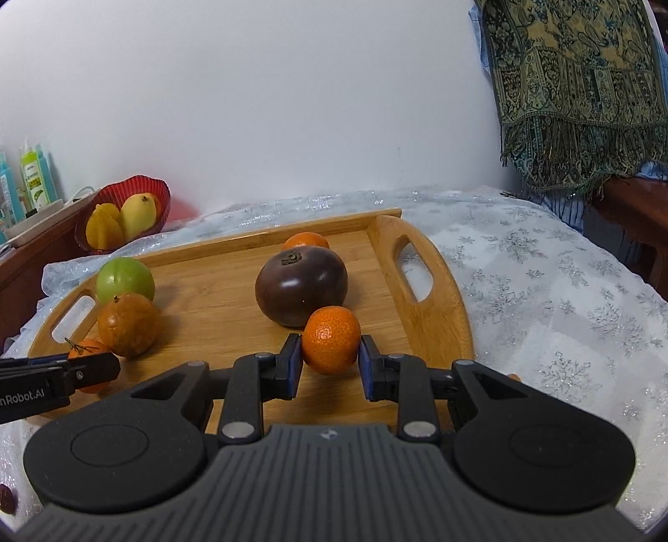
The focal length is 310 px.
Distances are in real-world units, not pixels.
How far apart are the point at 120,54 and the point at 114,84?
75 millimetres

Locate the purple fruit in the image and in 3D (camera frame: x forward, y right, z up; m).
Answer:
(302,284), at (0.197, -0.019, -0.011)

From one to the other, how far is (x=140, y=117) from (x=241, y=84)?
0.846 ft

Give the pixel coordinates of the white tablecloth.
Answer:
(564, 300)

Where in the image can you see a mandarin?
(331, 339)

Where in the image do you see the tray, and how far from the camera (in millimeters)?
(434,300), 187 millimeters

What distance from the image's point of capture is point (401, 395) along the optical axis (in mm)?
73

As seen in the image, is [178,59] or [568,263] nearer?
[568,263]

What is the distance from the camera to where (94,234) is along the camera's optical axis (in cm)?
43.6

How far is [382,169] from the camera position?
2.063 ft

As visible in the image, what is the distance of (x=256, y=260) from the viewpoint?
0.322 meters

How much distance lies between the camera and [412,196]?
48.6cm

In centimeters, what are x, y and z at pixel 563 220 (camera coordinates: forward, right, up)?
(49.3, 46.6, 9.4)

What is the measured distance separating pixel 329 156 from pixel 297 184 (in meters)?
0.091

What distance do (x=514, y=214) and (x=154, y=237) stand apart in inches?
21.53

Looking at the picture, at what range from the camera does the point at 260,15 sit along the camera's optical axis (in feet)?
1.521

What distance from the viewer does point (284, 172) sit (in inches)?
24.91

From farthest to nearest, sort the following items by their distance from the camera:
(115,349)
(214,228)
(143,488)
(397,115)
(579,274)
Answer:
1. (397,115)
2. (214,228)
3. (579,274)
4. (115,349)
5. (143,488)

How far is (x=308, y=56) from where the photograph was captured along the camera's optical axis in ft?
1.686

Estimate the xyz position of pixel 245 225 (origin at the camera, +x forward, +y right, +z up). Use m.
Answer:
(0.471, -0.135, 0.065)

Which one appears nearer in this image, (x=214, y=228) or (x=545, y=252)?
(x=545, y=252)

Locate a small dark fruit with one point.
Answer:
(6, 498)
